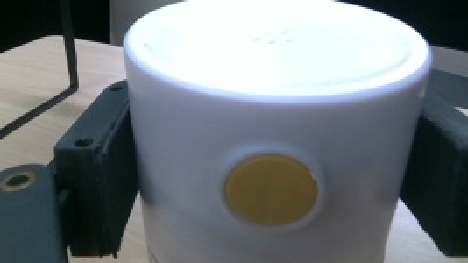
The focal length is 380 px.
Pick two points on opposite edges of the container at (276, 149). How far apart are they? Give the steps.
Real span ≈ 5.2 cm
Edges: (135, 137), (412, 137)
Apparent span = 412 - 135 = 277 px
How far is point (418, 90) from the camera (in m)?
0.066
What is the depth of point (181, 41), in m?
0.072
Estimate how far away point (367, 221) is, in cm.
7.1
